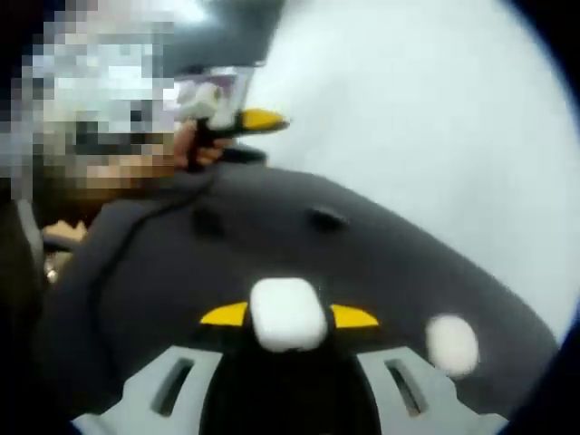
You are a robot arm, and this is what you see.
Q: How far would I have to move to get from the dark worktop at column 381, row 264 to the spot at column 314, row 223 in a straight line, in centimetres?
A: 12.5 cm.
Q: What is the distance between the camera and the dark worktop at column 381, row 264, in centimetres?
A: 22.4 cm.
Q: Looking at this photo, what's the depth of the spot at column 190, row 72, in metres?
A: 0.584 m.
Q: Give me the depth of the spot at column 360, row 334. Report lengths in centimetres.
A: 7.1 cm.
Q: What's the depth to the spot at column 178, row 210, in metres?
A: 0.240 m.
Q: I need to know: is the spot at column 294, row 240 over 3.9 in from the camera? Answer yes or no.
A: Yes.
